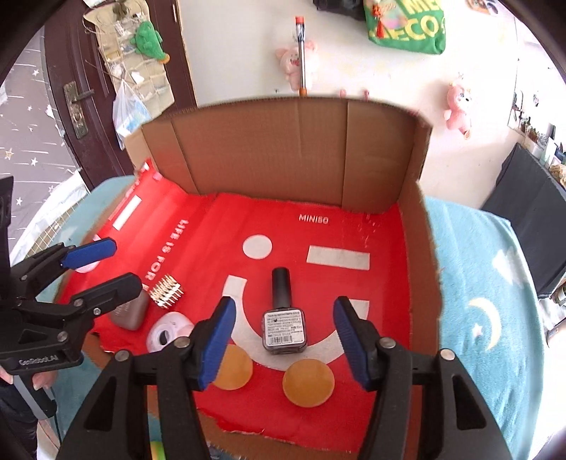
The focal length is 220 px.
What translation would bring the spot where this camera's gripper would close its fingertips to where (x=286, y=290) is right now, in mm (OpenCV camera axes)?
(1, 2, 54)

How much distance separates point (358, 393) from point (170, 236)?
27.7cm

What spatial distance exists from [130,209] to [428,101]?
3.717ft

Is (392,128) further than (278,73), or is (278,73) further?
(278,73)

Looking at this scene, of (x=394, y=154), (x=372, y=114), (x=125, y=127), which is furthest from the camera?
(x=125, y=127)

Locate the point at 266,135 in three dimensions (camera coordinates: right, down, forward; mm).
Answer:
(-19, -119, 212)

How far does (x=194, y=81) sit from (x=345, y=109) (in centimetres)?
128.8

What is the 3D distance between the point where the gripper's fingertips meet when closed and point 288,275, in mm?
68

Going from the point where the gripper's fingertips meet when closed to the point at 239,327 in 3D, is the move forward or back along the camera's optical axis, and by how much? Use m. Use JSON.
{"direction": "forward", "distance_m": 0.050}

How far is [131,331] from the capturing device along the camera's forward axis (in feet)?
0.580

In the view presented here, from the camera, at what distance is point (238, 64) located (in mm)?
810

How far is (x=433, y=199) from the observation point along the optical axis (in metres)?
0.275

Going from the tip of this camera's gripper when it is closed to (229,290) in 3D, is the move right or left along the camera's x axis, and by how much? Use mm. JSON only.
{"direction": "left", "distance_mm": 53}

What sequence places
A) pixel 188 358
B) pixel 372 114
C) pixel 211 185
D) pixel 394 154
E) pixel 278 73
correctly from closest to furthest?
1. pixel 188 358
2. pixel 372 114
3. pixel 394 154
4. pixel 211 185
5. pixel 278 73

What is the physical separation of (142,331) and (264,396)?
141 mm

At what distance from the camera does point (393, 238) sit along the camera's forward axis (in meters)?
0.208

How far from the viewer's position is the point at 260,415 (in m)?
0.128

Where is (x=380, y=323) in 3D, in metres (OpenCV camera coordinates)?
(0.084, 0.067, 0.165)

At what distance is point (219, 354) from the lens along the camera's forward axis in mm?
82

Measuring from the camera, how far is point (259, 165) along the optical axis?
245 mm

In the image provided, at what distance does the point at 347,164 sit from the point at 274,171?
86 mm

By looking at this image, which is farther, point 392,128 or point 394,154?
point 394,154

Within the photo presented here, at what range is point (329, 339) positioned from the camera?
167mm

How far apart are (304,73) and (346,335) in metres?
0.971

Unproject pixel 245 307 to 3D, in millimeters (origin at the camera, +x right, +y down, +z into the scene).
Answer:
(-35, 57, 191)

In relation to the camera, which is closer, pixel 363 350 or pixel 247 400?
pixel 363 350

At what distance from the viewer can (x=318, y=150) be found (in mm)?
210
